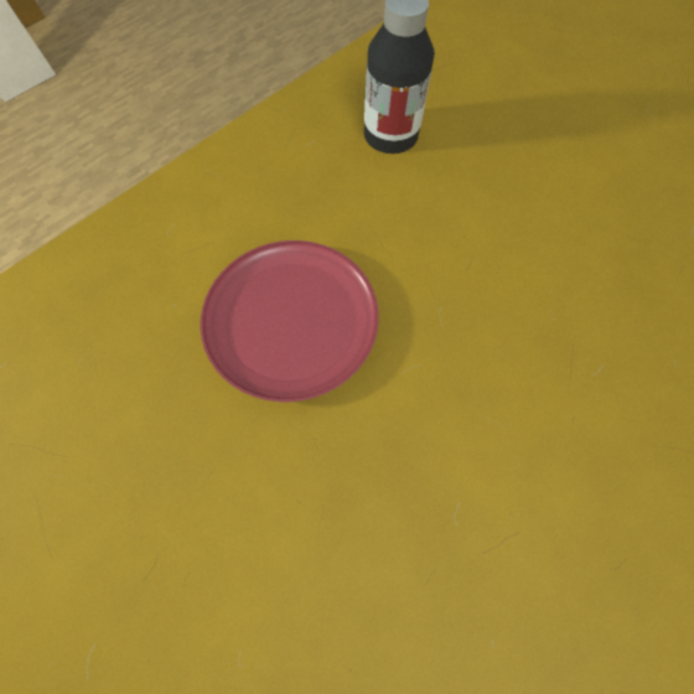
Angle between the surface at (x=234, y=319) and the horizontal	0°
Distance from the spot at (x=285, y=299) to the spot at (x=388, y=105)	178 millimeters
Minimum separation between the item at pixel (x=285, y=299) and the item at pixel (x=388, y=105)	120 millimeters
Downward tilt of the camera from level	69°
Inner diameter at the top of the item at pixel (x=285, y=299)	128 millimeters
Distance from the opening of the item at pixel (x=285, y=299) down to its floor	9 millimeters
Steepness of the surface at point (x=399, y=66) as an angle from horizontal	59°
